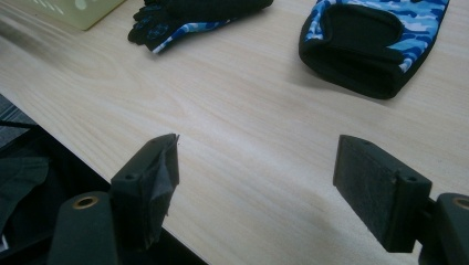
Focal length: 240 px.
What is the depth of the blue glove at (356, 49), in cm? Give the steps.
Physical size ≈ 8.4 cm
Edge pixels: (299, 49), (430, 49)
Size in pixels = 430 - 299 = 131 px
Distance from the camera = focal length × physical size / size in pixels = 240 × 8.4 / 131 = 15.4 cm
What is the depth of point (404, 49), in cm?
14.9
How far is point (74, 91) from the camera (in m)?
0.194
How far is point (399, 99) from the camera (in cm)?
15.0
